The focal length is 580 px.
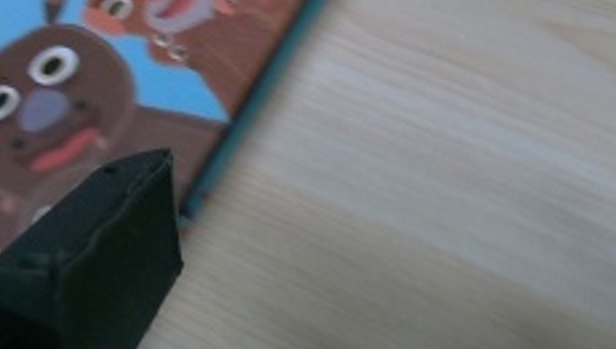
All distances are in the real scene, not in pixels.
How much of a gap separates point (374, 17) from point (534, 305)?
88 mm

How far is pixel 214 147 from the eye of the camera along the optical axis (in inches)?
5.60

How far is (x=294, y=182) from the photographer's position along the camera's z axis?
0.476 feet

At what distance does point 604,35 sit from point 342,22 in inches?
2.81

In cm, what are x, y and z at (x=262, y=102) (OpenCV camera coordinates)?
(-1.2, -1.9, 15.6)

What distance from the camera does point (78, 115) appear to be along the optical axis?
0.152m

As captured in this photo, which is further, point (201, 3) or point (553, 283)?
point (201, 3)

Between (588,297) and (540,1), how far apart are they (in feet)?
0.269

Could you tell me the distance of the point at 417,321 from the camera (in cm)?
12.7

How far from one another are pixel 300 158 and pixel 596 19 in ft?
0.292

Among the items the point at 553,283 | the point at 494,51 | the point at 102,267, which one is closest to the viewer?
the point at 102,267

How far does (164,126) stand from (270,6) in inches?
1.71

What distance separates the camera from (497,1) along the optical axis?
158 mm

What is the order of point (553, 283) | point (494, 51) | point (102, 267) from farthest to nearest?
point (494, 51)
point (553, 283)
point (102, 267)

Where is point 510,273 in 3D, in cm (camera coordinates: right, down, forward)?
(4.5, 2.2, 12.8)

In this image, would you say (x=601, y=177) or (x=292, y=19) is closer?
(x=601, y=177)

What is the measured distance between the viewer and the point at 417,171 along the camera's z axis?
0.141 meters

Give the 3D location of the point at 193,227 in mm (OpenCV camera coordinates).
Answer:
(-28, 13, 145)

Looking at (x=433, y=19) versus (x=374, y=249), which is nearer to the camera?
(x=374, y=249)

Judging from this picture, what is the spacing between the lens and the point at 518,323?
0.404ft

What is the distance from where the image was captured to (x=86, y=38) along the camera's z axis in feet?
0.534

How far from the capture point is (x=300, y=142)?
15.0 centimetres

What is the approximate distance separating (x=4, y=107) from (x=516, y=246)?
134mm
